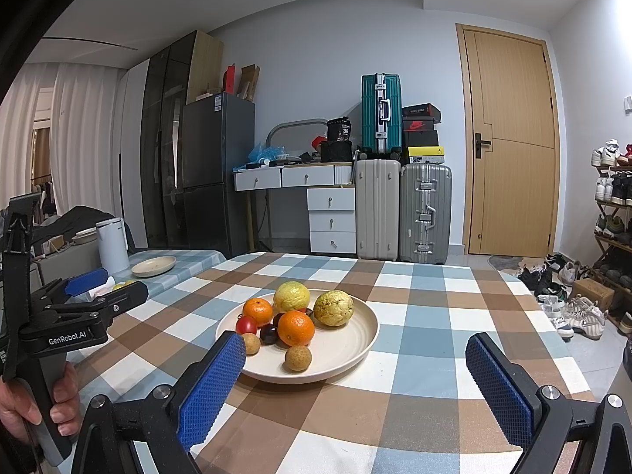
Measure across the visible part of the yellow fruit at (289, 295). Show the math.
Physical span ≈ 5.0 cm
Endpoints: (273, 298), (309, 292)
Apparent span = √((309 - 273)² + (298 - 292)²) = 36 px
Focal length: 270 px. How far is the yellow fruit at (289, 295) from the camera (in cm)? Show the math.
Depth = focal length · physical span / apparent span = 270 · 5.0 / 36 = 37.5 cm
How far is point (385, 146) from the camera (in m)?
1.747
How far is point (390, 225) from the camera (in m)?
1.852
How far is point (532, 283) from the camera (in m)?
1.436
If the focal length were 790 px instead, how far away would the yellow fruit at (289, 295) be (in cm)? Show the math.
Depth = focal length · physical span / apparent span = 790 · 5.0 / 36 = 109.7 cm
